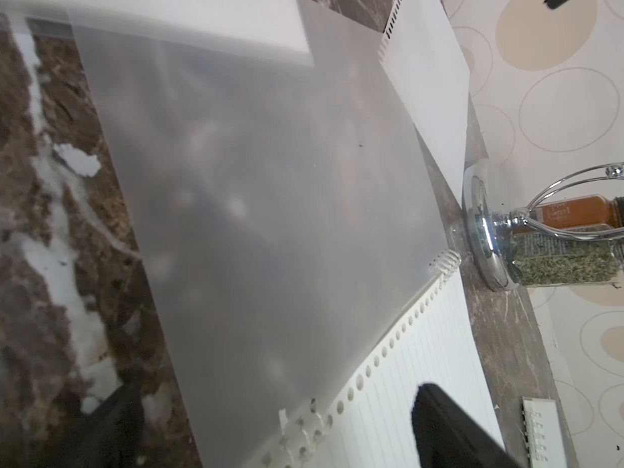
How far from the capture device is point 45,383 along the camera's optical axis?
0.263 ft

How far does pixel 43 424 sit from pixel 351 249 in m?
0.151

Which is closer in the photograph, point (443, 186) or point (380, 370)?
point (380, 370)

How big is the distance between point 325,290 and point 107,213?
0.108 m

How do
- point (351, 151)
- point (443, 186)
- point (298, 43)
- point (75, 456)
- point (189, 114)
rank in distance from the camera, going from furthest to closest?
point (443, 186) > point (351, 151) > point (298, 43) > point (189, 114) > point (75, 456)

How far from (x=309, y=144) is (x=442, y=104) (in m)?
0.258

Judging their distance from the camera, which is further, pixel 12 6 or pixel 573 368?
pixel 573 368

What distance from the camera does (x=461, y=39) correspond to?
20.06 inches

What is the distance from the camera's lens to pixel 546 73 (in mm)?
482

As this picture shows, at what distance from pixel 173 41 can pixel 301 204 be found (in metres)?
0.087

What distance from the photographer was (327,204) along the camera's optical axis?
0.607ft

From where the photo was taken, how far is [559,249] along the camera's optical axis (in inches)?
14.38

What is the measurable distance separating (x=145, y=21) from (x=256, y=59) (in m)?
0.054

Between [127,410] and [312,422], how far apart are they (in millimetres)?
87

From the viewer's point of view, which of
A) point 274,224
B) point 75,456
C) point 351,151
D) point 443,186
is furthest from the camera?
point 443,186

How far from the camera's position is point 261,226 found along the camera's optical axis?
0.474 ft

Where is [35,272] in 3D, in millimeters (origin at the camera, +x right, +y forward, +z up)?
(-72, 81, -9)

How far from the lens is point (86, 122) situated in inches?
3.69

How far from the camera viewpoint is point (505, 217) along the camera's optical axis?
1.336 feet

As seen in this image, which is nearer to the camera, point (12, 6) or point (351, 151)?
point (12, 6)

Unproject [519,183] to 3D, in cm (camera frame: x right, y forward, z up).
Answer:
(31.1, 54.6, 7.4)

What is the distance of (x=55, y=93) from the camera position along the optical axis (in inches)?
3.47

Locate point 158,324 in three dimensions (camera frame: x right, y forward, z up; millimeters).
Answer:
(-49, 104, -27)
